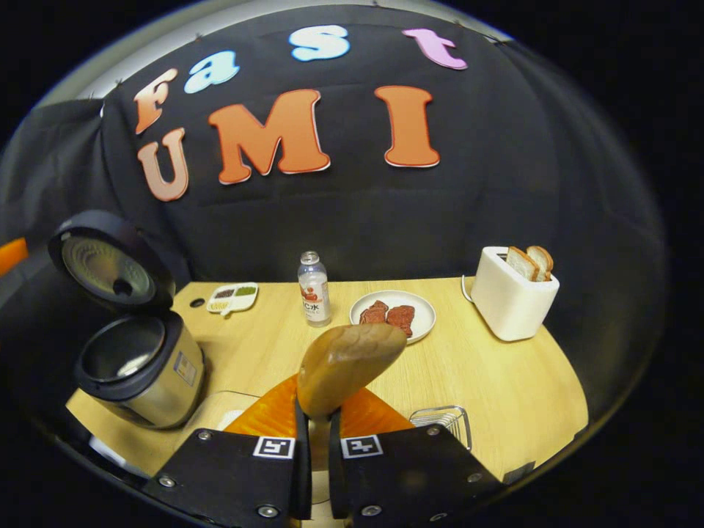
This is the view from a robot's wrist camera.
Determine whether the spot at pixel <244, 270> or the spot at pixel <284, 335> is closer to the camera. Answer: the spot at pixel <284, 335>
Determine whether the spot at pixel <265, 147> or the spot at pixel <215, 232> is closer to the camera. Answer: the spot at pixel <265, 147>
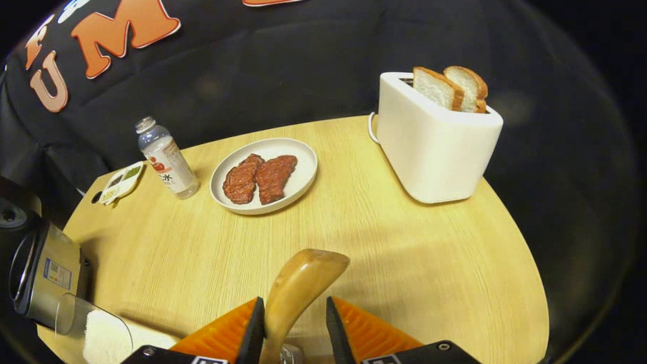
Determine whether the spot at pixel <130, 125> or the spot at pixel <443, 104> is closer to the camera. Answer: the spot at pixel <443, 104>
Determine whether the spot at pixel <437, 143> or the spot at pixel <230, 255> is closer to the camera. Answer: the spot at pixel <437, 143>
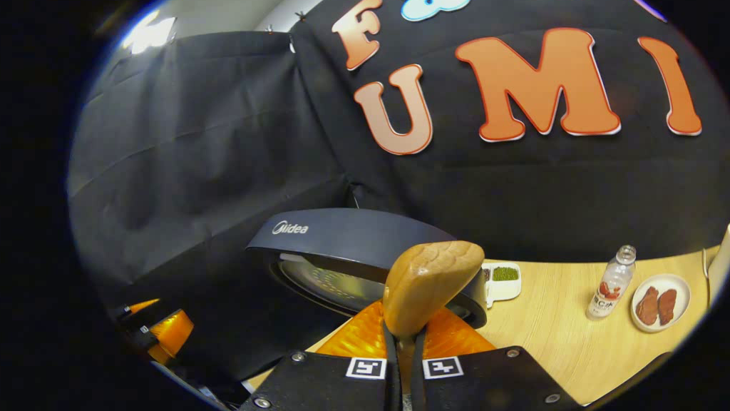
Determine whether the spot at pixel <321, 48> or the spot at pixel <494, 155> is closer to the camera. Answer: the spot at pixel <494, 155>
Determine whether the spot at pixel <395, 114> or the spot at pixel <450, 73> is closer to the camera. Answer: the spot at pixel <450, 73>
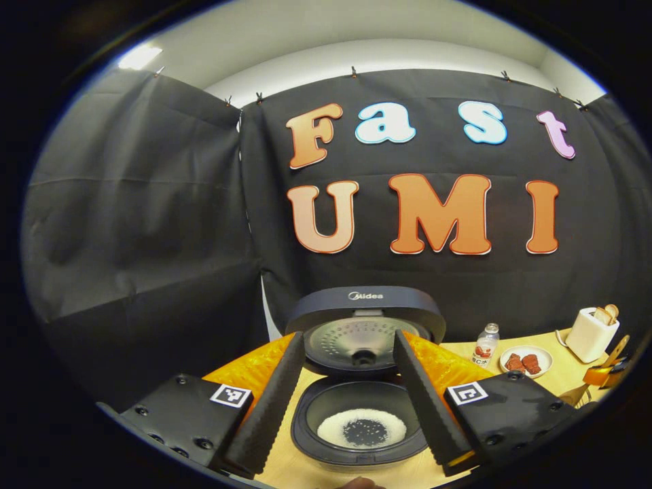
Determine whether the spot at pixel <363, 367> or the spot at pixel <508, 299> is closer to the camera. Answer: the spot at pixel <363, 367>
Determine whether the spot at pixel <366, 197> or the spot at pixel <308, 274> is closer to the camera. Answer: the spot at pixel <366, 197>
